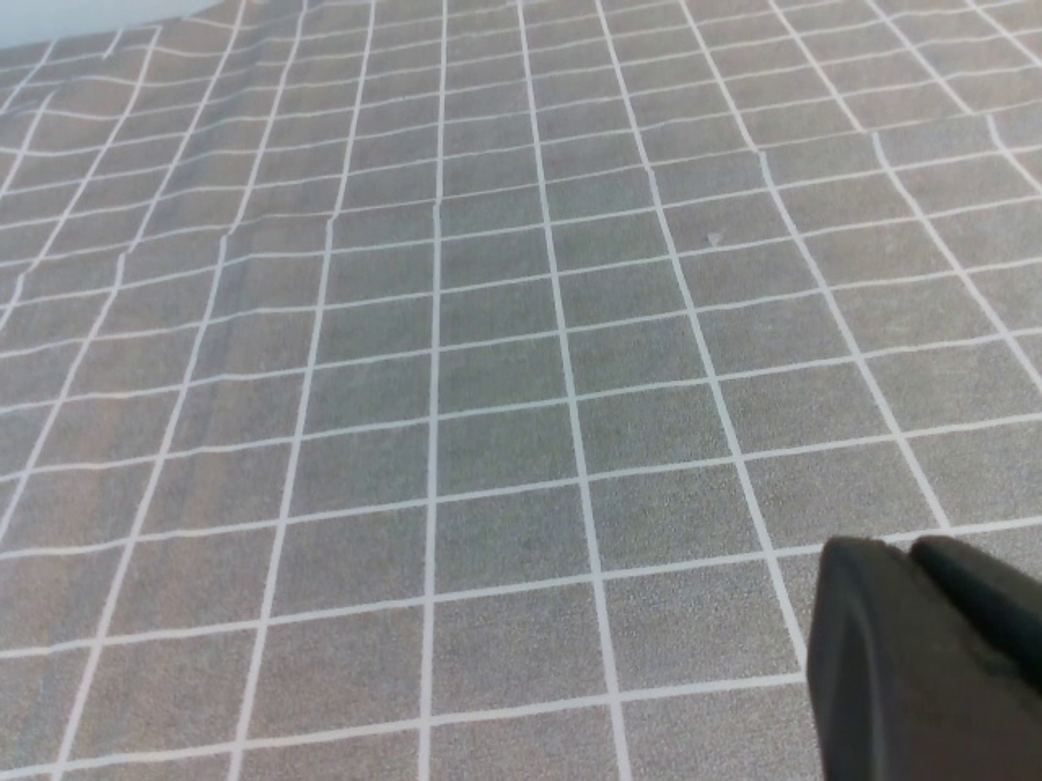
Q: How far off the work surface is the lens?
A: The camera is at 26.0 cm.
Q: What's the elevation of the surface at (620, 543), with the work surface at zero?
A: It's 0.0 cm up.
